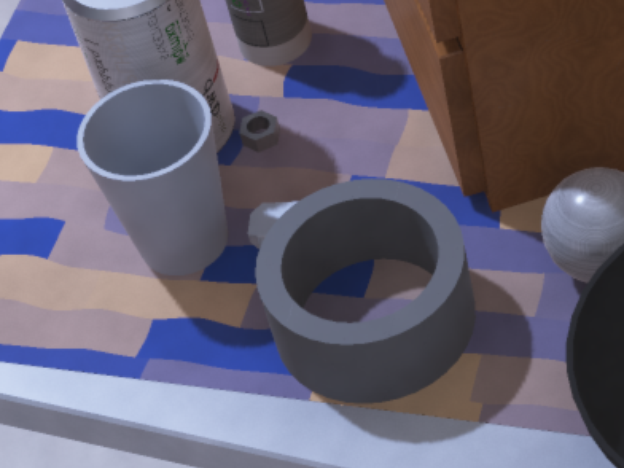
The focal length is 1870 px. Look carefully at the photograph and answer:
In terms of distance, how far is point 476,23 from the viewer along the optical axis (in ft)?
2.819

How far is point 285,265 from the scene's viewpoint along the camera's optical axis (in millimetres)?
909

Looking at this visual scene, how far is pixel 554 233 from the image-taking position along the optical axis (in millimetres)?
890

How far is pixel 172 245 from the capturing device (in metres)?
0.947

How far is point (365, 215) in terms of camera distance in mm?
927

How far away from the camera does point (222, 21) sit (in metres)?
1.088

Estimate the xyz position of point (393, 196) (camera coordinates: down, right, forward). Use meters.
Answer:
(-0.018, 0.040, 0.914)

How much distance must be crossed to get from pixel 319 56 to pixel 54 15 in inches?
6.70

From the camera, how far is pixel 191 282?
3.168 feet

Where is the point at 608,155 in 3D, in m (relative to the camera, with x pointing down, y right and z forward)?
(-0.040, 0.151, 0.949)

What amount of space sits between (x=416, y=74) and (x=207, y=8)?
0.153 m

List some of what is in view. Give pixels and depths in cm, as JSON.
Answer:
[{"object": "nut", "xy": [257, 124], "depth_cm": 102.3}, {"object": "can", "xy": [144, 19], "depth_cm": 92.9}, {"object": "cup", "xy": [167, 199], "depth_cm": 91.5}]

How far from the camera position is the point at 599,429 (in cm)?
82.7
